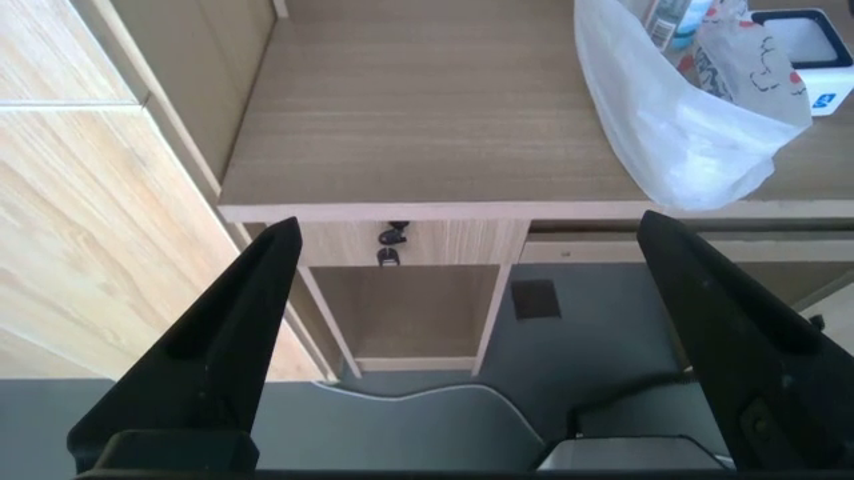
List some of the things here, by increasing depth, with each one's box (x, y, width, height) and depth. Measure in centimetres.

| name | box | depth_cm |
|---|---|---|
| white plastic bag | [575, 0, 236, 209] | 36.5 |
| white plastic container | [751, 9, 103, 107] | 46.9 |

